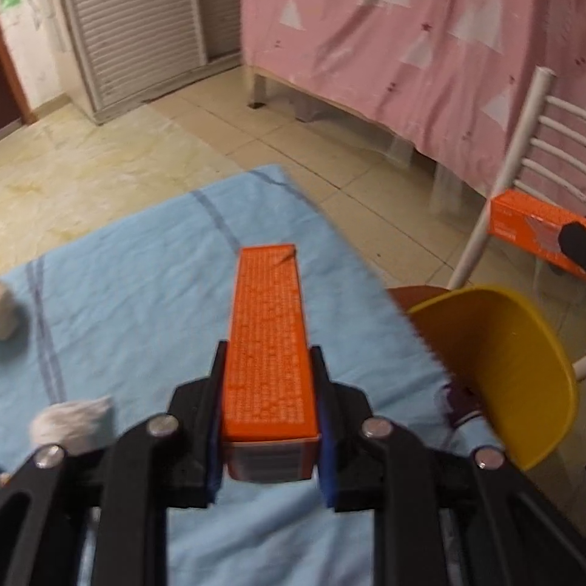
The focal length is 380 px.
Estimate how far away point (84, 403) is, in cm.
20.9
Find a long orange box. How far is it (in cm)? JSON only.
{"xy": [270, 427], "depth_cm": 8.3}
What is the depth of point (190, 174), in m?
1.544
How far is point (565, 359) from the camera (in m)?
0.315
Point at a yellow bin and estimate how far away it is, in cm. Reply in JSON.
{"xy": [490, 336], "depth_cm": 42.1}
